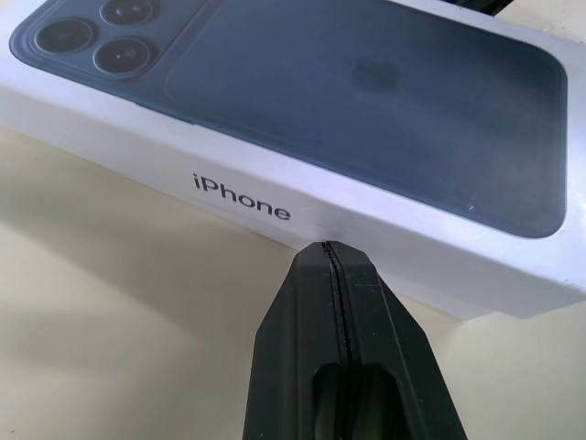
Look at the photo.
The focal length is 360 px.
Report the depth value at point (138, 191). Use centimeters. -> 12 centimeters
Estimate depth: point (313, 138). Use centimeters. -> 9 centimeters
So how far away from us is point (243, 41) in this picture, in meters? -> 0.10 meters
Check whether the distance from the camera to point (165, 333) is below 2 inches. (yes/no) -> no
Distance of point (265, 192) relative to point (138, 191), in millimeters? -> 57 millimeters
